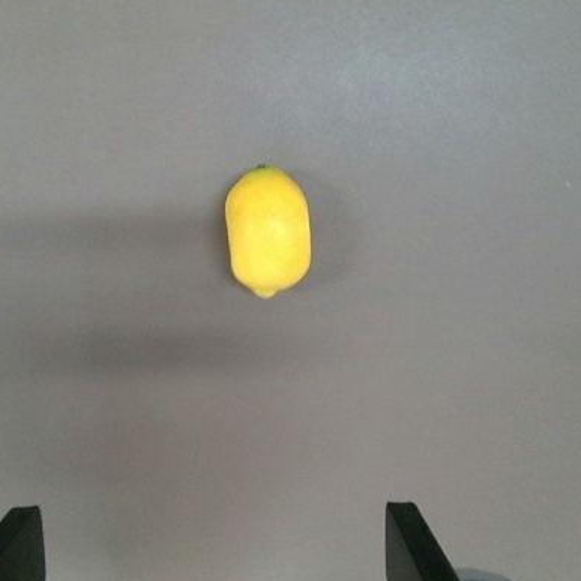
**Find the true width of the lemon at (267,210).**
Close to 5.5 cm.

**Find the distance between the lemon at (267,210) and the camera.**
39.0 cm, roughly.

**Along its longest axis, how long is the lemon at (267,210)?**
8.9 cm.

